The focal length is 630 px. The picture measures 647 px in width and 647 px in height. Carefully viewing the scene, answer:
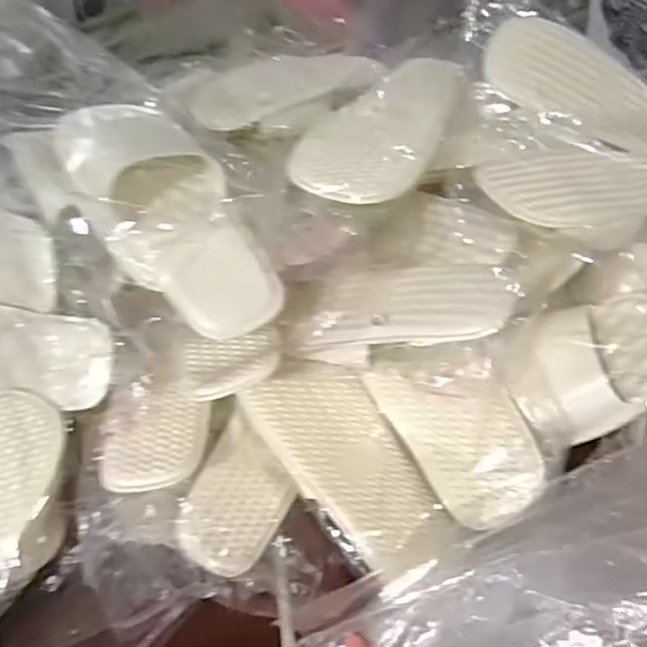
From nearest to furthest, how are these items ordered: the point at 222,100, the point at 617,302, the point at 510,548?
the point at 510,548 < the point at 617,302 < the point at 222,100

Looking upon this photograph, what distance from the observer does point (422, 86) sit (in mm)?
575

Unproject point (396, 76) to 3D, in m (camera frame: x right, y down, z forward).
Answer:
(0.068, -0.230, 0.576)

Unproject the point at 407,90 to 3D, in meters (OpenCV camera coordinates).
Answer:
(0.078, -0.216, 0.570)

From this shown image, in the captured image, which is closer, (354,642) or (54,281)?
(354,642)

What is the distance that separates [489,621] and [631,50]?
1179 millimetres

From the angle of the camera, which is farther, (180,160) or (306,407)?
(306,407)

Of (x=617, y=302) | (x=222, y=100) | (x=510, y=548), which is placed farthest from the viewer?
(x=222, y=100)

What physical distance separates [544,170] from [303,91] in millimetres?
236

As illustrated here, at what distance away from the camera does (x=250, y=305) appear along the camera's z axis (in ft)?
1.568

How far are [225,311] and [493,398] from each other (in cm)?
22.3

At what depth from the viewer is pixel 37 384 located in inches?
21.27

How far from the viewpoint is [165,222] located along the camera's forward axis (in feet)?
1.584

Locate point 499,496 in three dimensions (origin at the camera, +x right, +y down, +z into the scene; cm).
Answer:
(13.4, 13.2, 47.2)

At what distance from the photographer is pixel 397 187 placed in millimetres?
495

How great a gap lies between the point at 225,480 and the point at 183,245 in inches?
7.76

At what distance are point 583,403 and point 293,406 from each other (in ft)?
0.774

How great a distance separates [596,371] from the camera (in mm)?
476

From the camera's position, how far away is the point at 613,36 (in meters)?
1.205

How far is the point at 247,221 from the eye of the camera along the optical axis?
0.503 meters

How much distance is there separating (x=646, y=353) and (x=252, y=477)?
13.39 inches

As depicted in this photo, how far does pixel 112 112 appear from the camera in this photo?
52.2 cm

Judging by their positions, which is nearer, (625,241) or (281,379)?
(625,241)
